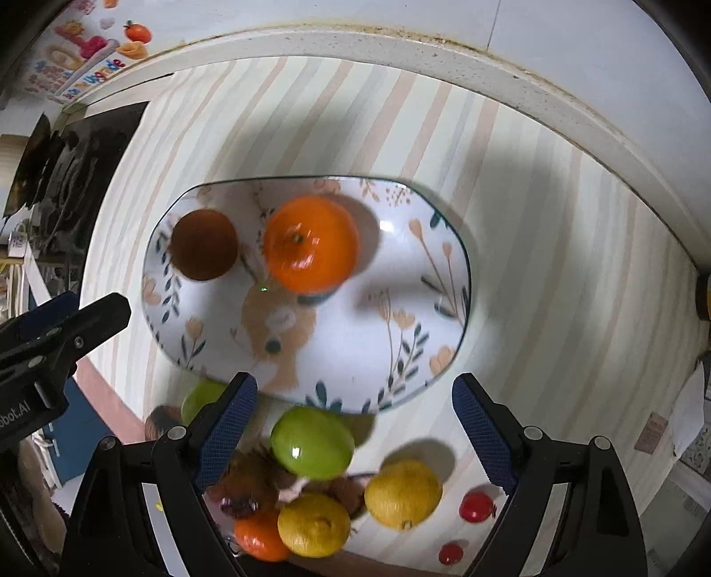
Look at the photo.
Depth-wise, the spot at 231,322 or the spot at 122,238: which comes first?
The spot at 231,322
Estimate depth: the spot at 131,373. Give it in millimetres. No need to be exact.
About 245 millimetres
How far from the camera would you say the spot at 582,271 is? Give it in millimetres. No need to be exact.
About 170 millimetres
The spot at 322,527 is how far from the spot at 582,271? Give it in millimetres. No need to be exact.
About 293 millimetres
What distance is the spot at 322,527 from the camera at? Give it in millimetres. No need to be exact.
About 158 millimetres
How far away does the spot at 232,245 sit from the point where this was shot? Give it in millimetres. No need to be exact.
About 182 millimetres
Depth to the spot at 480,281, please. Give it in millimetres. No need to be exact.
About 186 millimetres
